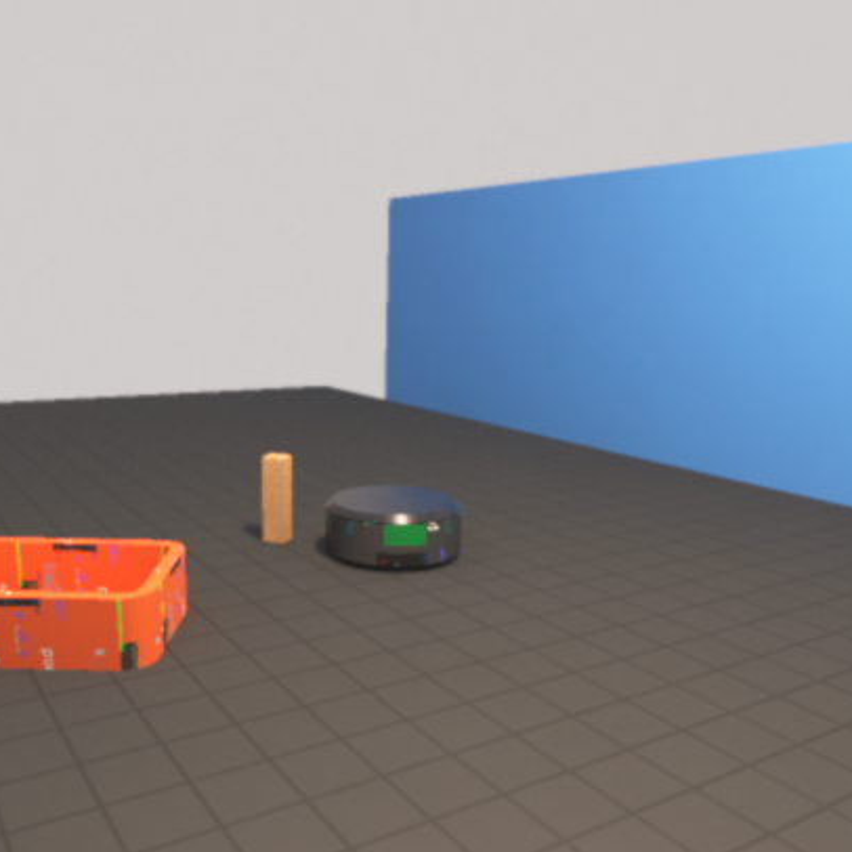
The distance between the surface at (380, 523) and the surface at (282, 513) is 8 cm.
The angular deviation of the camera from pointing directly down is 81°.
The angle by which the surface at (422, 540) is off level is 90°.
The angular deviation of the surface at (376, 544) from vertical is 0°.
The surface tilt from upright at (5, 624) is 0°.
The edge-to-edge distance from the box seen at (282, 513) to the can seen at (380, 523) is 3 cm.
